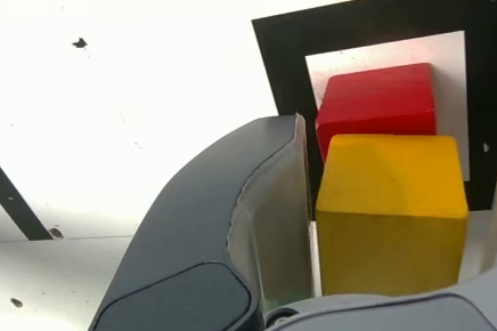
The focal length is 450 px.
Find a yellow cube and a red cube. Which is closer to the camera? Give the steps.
Yellow cube: at (392, 211), depth ≈ 11.6 cm
Red cube: at (376, 105), depth ≈ 15.4 cm
Depths: 11.6 < 15.4
Answer: yellow cube
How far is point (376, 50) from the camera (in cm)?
17.5
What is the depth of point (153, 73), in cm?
19.8
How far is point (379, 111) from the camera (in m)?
0.15
